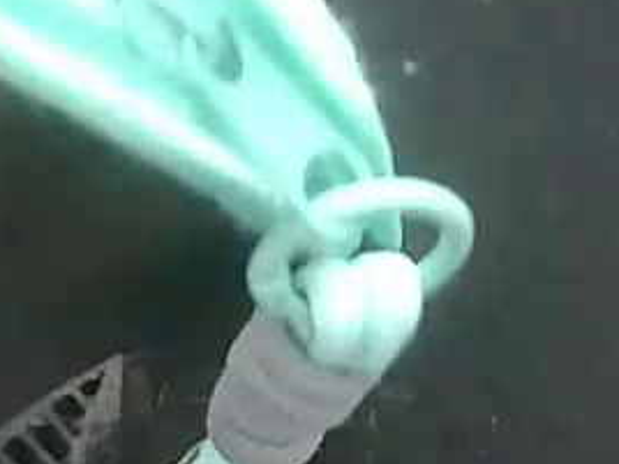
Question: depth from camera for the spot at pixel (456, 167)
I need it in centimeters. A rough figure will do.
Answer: 29 cm

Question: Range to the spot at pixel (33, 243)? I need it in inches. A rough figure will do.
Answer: 10 in

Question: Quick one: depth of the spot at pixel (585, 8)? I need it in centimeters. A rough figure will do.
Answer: 33 cm

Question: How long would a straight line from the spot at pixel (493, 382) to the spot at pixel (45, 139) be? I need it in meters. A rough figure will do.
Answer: 0.13 m

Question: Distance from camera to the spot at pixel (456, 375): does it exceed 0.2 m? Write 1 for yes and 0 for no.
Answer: 1

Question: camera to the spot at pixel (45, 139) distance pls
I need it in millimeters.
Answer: 269 mm

